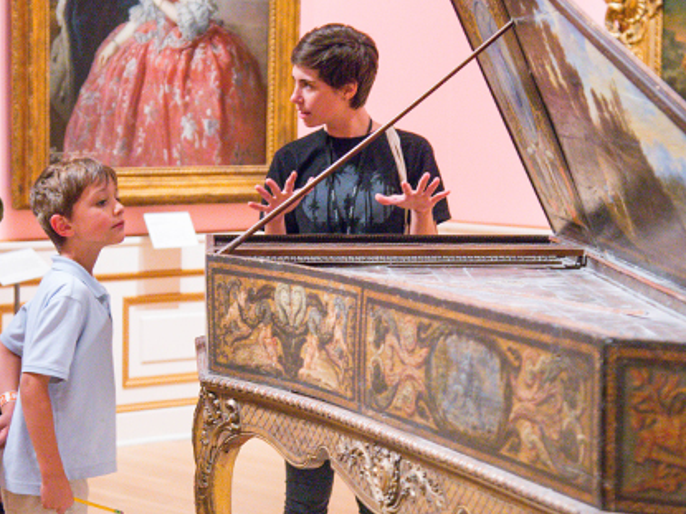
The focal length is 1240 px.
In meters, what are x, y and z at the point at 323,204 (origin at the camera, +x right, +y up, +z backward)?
(-0.05, 0.14, -3.35)

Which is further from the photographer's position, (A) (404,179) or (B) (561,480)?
(A) (404,179)

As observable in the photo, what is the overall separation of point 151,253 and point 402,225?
3143mm

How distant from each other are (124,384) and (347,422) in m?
4.01

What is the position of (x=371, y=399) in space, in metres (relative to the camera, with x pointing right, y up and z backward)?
(0.05, -0.27, -2.40)

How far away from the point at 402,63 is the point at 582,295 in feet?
15.2

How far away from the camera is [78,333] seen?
2.75 m

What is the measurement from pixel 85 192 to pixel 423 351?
1000 millimetres

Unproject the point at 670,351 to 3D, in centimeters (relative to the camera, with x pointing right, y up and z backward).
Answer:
(47, -14, -182)

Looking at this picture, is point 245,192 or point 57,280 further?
point 245,192

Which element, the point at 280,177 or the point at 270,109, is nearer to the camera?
the point at 280,177

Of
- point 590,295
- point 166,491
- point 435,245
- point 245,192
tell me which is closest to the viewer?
point 590,295

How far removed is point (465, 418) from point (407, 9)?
514cm

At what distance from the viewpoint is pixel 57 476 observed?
2.69 m

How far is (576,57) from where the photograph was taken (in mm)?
2574

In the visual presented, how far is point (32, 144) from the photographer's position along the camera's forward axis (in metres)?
5.99

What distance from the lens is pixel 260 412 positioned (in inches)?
107

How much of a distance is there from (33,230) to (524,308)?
4.29 metres

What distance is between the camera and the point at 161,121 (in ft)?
21.0

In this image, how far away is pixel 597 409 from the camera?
1.84 metres

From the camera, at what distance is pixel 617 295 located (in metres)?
2.62

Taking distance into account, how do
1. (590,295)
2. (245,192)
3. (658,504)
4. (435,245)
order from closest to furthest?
1. (658,504)
2. (590,295)
3. (435,245)
4. (245,192)

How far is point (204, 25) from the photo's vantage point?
6.46 m
